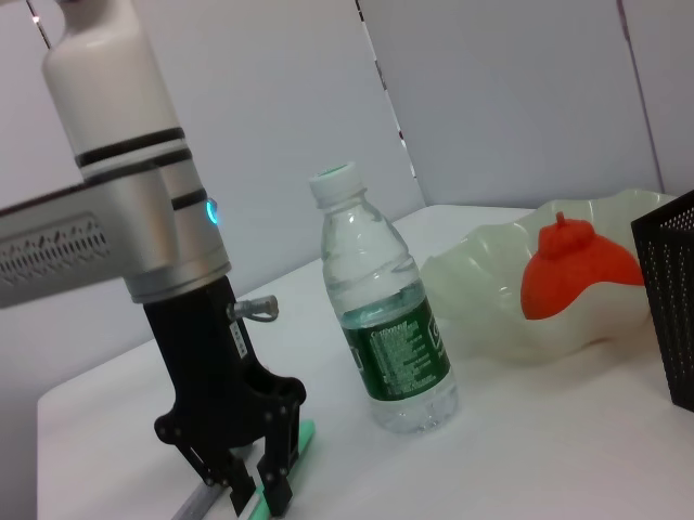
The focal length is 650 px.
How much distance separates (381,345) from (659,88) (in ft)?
1.28

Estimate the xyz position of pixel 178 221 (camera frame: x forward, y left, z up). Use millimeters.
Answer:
(342, 91, 21)

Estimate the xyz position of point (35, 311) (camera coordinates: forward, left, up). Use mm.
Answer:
(791, 381, -60)

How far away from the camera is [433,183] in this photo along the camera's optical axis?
0.96 metres

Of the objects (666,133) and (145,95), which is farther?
(666,133)

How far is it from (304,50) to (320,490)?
64.5cm

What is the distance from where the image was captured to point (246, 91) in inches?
33.93

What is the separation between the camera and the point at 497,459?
0.37 meters

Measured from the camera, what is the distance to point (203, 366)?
36.3 centimetres

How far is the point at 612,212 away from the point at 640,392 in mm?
205

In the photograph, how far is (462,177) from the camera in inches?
35.45

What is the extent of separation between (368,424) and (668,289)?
8.64 inches

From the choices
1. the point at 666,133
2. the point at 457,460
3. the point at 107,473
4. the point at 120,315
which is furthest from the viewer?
the point at 120,315

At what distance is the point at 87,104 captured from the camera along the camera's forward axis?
321 millimetres

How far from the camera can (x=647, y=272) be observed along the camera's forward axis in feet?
1.11

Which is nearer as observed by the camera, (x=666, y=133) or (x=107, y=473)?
(x=107, y=473)

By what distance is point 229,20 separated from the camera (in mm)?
839
